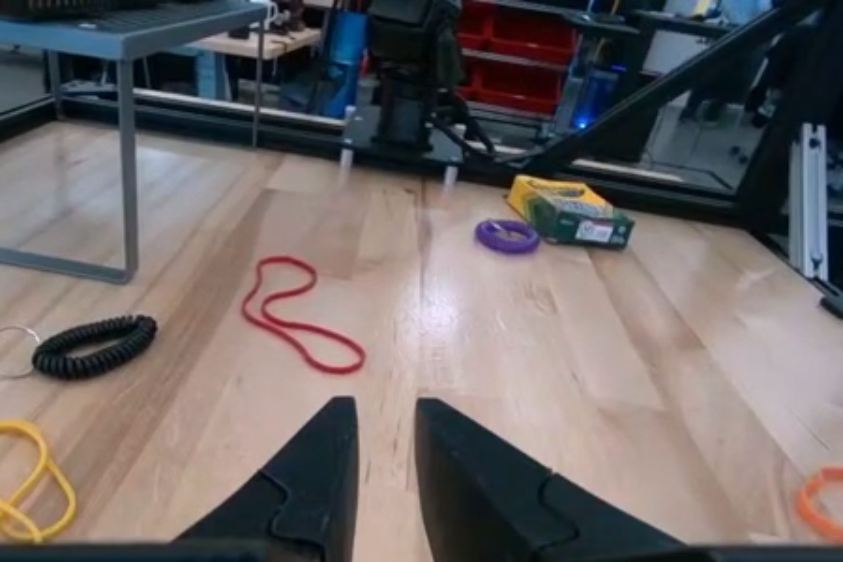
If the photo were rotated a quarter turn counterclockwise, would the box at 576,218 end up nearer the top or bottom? Top
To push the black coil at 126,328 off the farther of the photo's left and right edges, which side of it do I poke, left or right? Left
